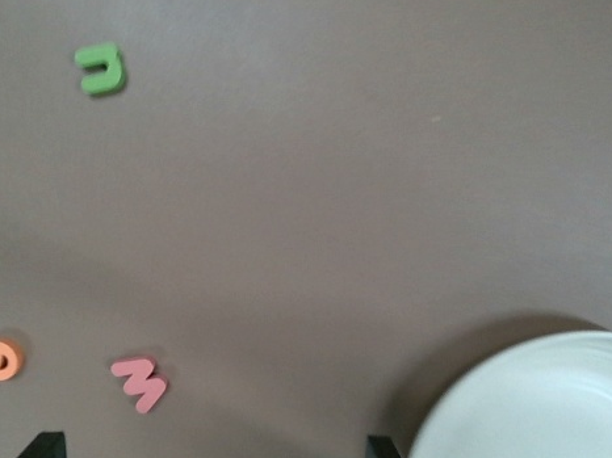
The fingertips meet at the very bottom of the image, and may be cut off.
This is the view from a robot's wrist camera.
Forward distance along the approach axis, fingertips to the plate at [549, 435] in cm?
=> 13.6 centimeters
Do I correct left or right to get aligned with the plate at [549, 435]?
=> right
